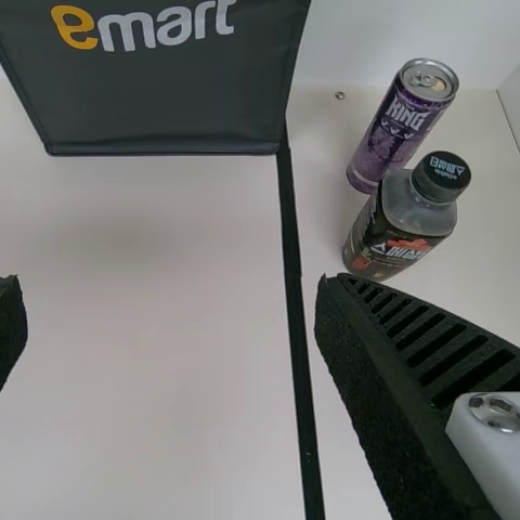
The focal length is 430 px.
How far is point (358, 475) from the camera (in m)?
0.388
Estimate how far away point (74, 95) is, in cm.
43.6
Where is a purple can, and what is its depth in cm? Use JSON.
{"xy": [423, 89], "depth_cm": 38.8}
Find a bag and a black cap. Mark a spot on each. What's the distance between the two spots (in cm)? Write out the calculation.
Bag: pixel (112, 76), depth ≈ 40.8 cm
Black cap: pixel (442, 173), depth ≈ 33.1 cm
Difference in the image plane ≈ 29.6 cm
Depth difference = 40.8 − 33.1 = 7.7 cm
Total distance = √(difference in the image plane² + depth difference²) = √(29.6² + 7.7²) = 30.6 cm
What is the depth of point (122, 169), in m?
0.526
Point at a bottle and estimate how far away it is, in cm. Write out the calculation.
Pixel: (408, 216)
Opposite edges: (373, 194), (443, 239)
Span in pixels = √((443 − 373)² + (239 − 194)²) = 83 px
True span ≈ 7.1 cm
Depth = focal length × true span / span in pixels = 430 × 7.1 / 83 = 36.8 cm
